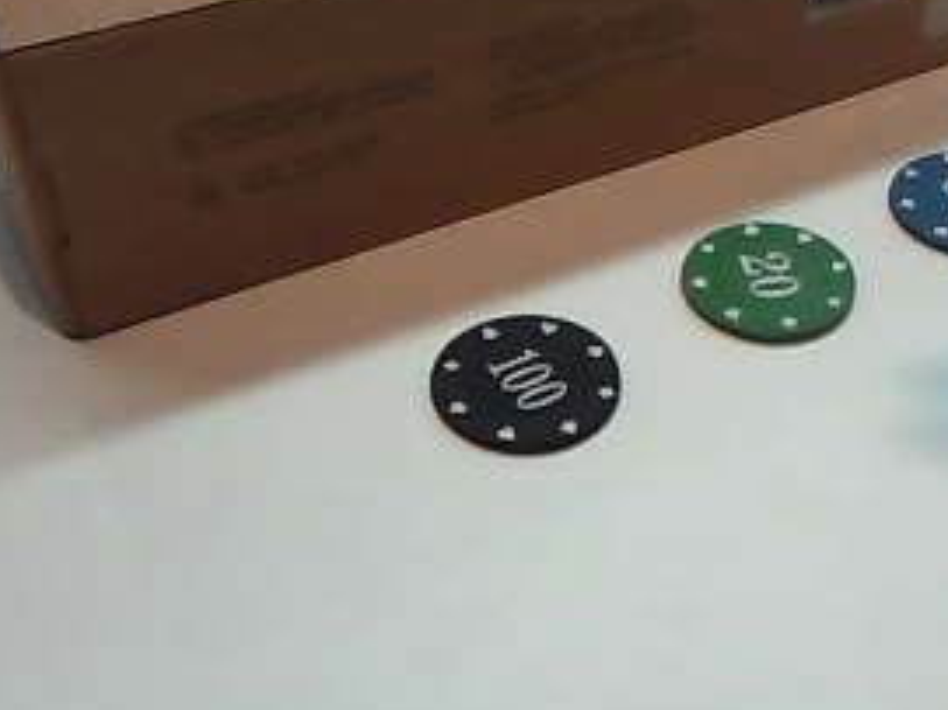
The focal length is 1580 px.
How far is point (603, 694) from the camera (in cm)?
26.8
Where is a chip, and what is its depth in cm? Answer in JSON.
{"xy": [522, 382], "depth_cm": 32.0}
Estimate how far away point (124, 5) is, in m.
0.296
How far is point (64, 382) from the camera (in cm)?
31.5
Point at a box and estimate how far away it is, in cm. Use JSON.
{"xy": [274, 57], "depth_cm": 31.0}
